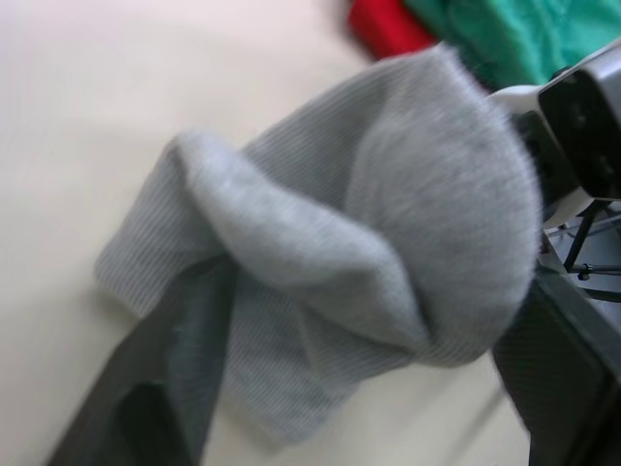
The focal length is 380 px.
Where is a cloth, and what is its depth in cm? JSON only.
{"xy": [372, 218], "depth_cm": 7.8}
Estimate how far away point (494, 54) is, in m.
0.256
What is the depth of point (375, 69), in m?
0.086
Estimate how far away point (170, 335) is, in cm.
6.3
